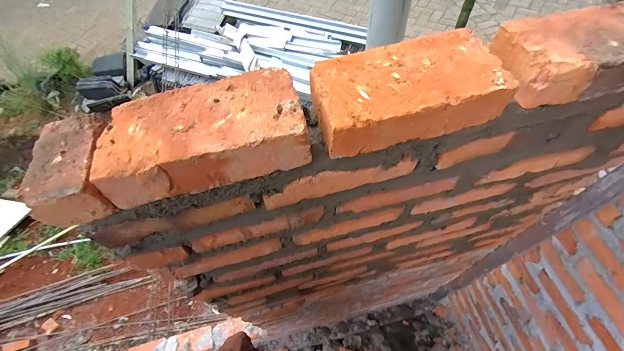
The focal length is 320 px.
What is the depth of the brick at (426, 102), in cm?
27.8
